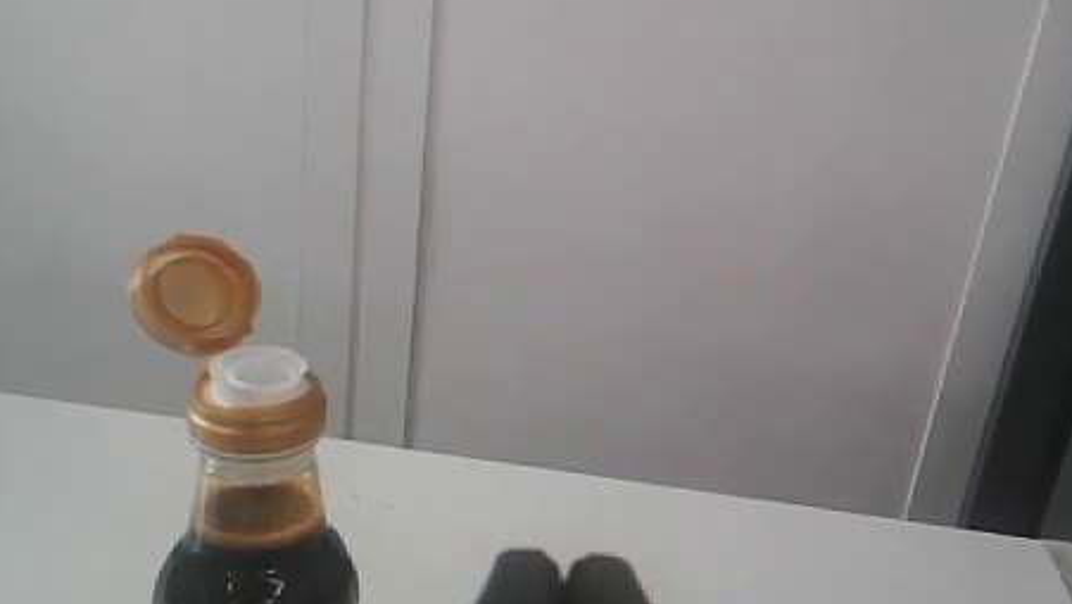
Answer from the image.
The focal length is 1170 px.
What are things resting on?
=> They are on a plain white tabletop.
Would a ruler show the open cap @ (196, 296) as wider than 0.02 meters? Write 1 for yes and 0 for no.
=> 1
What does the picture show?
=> A glass bottle of dark liquid with its gold flip-top open stands on a white surface, with dark gripper tips at the bottom edge.
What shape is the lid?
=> The lid is round.
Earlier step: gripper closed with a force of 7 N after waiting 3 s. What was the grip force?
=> 7 N
